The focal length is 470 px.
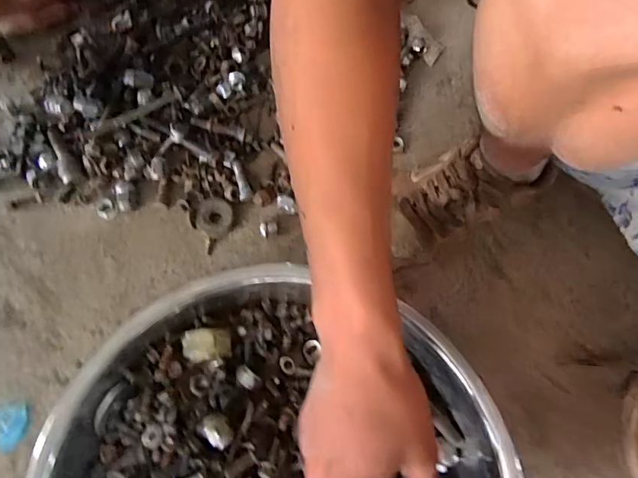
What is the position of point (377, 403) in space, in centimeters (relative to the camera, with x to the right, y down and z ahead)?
(3.3, 9.3, 26.8)

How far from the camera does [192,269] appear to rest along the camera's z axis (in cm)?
51.2

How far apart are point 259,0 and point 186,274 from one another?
0.367m

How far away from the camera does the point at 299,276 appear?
0.389 m

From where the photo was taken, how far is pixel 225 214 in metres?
0.509

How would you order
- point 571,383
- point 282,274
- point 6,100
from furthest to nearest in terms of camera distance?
point 6,100 → point 571,383 → point 282,274

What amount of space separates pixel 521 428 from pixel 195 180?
0.430 meters

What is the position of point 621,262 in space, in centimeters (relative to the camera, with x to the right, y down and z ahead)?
(33.6, 2.5, 52.0)

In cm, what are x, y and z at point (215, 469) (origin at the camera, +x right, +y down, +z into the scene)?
(-8.0, 17.9, 36.8)

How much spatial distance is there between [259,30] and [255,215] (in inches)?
9.27

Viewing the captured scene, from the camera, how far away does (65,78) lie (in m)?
0.565

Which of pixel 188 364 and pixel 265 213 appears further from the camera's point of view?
pixel 265 213

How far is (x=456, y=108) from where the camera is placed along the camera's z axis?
58.0 centimetres

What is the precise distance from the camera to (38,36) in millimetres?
606

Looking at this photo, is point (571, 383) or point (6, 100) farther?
point (6, 100)

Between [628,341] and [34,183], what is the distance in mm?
669

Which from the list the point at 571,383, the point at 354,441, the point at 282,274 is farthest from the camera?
the point at 571,383

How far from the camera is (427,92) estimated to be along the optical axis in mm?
586

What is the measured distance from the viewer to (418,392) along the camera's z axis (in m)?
0.277

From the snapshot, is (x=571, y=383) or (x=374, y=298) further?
(x=571, y=383)

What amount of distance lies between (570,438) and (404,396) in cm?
29.9

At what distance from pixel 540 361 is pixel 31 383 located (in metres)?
0.520

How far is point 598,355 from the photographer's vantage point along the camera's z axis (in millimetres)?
490
